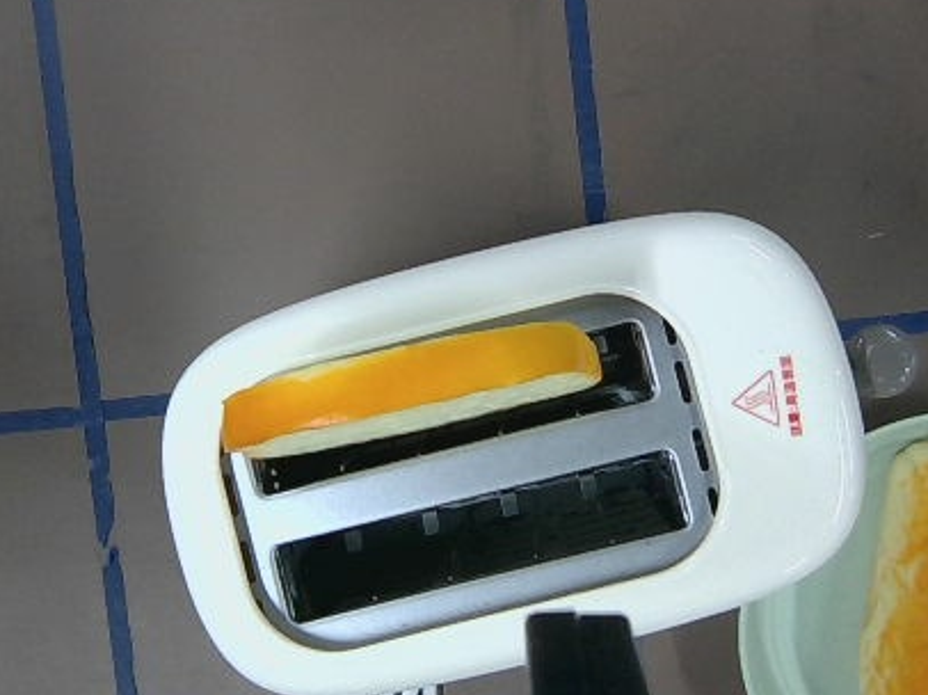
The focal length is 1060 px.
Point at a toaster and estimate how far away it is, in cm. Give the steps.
Location: (673, 490)
Edge pixels: (173, 539), (848, 370)
Size in the image = √((848 - 173)² + (539 - 370)²) = 696 px
True size ≈ 21.6 cm
Distance from the camera = focal length × true size / size in the image = 1060 × 21.6 / 696 = 32.9 cm
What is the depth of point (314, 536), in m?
0.334
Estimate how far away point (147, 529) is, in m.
0.498
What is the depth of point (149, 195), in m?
0.487
